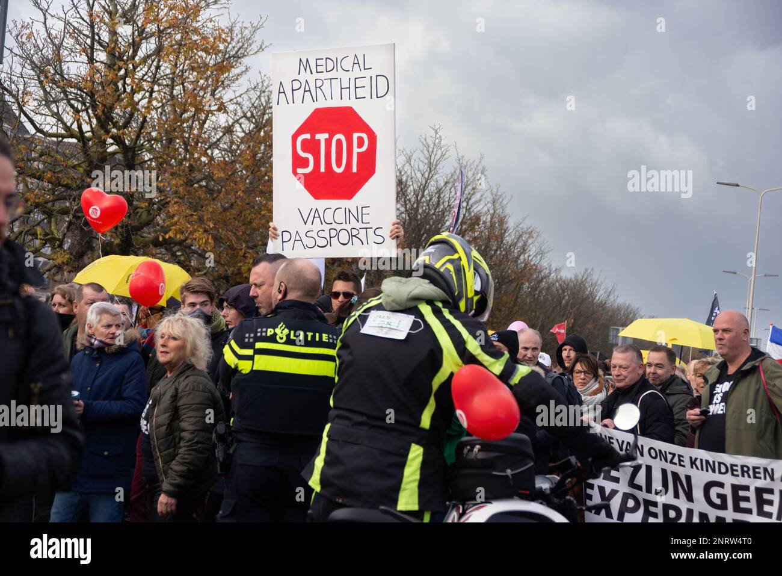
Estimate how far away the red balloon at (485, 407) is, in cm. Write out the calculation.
Opposite edges: (485, 368), (485, 440)
Actual size: about 26.7 cm
Size in pixels = 440 - 368 = 72 px
Focal length: about 790 px
Depth = focal length * actual size / size in pixels = 790 * 26.7 / 72 = 293.0 cm
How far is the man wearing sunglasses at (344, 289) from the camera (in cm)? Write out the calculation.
Opposite edges: (337, 273), (337, 312)
Actual size: about 32.8 cm
Size in pixels = 312 - 273 = 39 px
Depth = focal length * actual size / size in pixels = 790 * 32.8 / 39 = 664.4 cm
